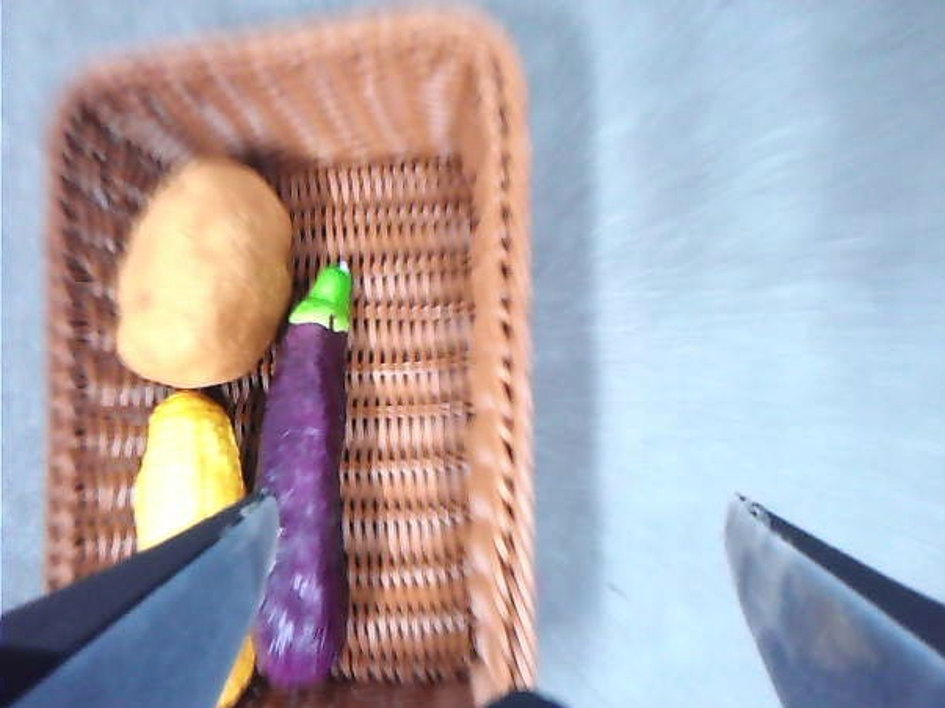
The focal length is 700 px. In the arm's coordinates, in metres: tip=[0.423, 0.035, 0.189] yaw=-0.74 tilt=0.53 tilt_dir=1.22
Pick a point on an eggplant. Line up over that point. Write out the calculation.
Eggplant: at (307, 484)
Going straight down, the gripper lands at: (596, 481)
Offset right in the picture ≈ -0.102 m
Offset up in the picture ≈ -0.001 m
Picture right, in the arm's axes = (cos(yaw), sin(yaw)) = (cos(-0.74), sin(-0.74)) = (0.738, -0.674)
Picture up, in the arm's axes = (-sin(yaw), cos(yaw)) = (0.674, 0.738)
Move = offset right × picture right + offset up × picture up = -0.102 × (0.738, -0.674) + (-0.001) × (0.674, 0.738) = (-0.076, 0.068) m
New position = tip + move = (0.423, 0.035) + (-0.076, 0.068) = (0.347, 0.103) m
Distance to move = √((-0.076)² + 0.068²) = 0.102 m
Lined up already (within 0.02 m)? 0.102 ≥ 0.02, so no
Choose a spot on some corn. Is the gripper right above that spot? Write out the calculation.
Corn: at (185, 472)
Going straight down, the gripper lands at: (596, 481)
Offset right in the picture ≈ -0.152 m
Offset up in the picture ≈ 0.003 m
Picture right, in the arm's axes = (cos(yaw), sin(yaw)) = (cos(-0.74), sin(-0.74)) = (0.738, -0.674)
Picture up, in the arm's axes = (-sin(yaw), cos(yaw)) = (0.674, 0.738)
Move = offset right × picture right + offset up × picture up = -0.152 × (0.738, -0.674) + 0.003 × (0.674, 0.738) = (-0.110, 0.105) m
New position = tip + move = (0.423, 0.035) + (-0.110, 0.105) = (0.313, 0.140) m
Distance to move = √((-0.110)² + 0.105²) = 0.152 m
Lined up (within 0.02 m)? 0.152 ≥ 0.02, so no
